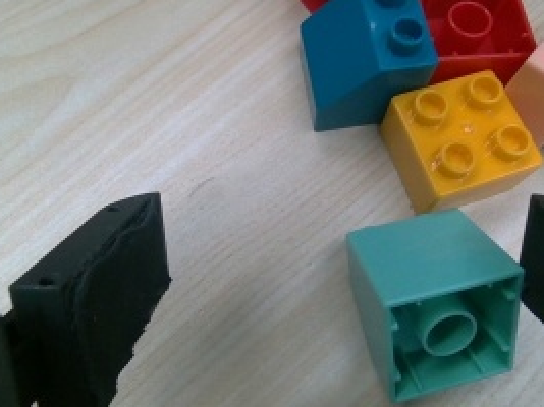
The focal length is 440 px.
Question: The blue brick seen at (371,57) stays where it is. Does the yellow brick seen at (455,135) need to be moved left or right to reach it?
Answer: left

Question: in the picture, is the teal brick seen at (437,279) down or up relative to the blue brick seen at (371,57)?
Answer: down

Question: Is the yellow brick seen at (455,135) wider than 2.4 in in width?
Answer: no

